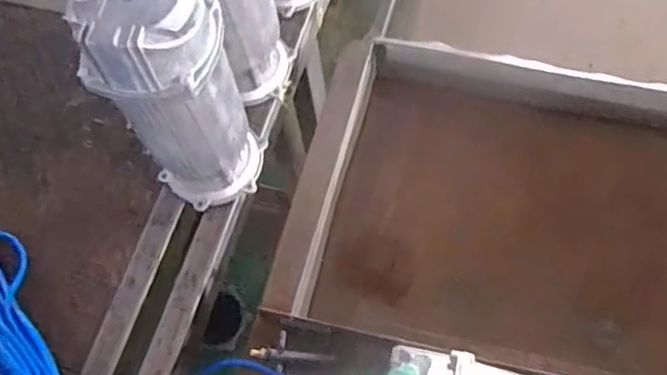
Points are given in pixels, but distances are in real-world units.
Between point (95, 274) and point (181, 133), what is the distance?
24.7cm

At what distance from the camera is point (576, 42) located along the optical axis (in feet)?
6.461

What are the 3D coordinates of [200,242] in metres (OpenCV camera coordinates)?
(-0.166, 0.071, 0.810)

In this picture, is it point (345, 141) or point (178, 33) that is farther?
point (345, 141)

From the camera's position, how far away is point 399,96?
0.980 metres

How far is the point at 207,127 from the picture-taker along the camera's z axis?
0.690m

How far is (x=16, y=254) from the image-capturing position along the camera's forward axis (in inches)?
31.90

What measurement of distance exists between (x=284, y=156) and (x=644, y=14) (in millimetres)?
1489

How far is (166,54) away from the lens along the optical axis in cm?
60.5

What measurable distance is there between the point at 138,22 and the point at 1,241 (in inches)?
15.44

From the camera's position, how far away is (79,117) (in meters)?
0.927

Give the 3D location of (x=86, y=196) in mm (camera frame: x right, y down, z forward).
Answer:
(-325, 15, 866)

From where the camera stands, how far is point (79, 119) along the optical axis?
926 millimetres

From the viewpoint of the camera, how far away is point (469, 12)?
2035 mm

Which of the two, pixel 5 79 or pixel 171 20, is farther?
pixel 5 79

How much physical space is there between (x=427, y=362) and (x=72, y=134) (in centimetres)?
60.2

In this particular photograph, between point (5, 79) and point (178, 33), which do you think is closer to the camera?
point (178, 33)

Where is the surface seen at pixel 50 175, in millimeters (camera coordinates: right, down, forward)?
(-382, -12, 893)

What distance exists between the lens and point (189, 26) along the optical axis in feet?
1.988

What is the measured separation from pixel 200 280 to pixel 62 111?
34.2cm

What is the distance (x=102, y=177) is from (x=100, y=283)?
150 mm
